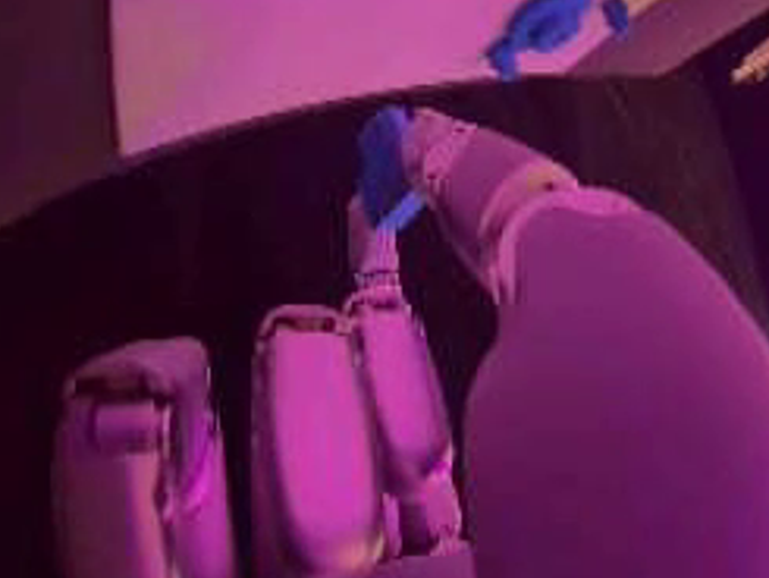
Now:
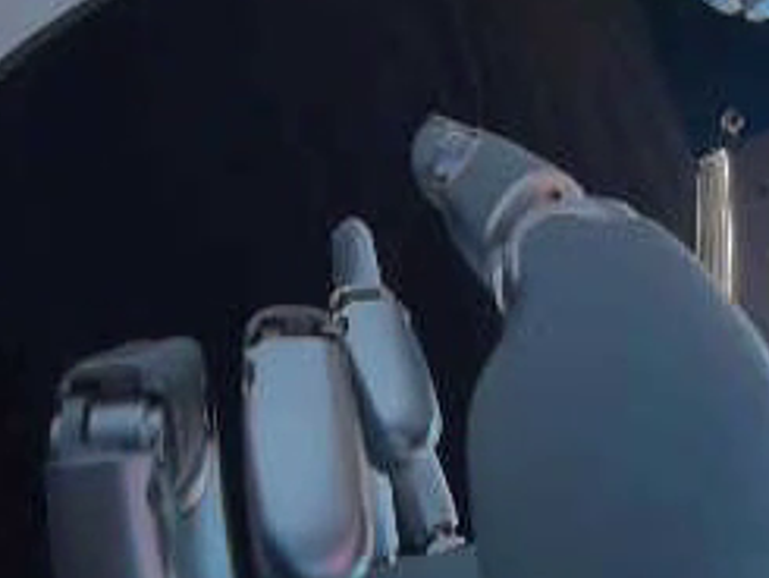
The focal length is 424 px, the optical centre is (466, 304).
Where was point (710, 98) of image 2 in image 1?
out of view
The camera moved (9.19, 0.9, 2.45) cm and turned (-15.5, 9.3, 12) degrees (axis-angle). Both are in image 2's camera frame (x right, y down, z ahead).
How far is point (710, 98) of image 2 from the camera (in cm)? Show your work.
Same point in image 1: out of view, so can't triangulate
Depth by eye ~ 221.0 cm
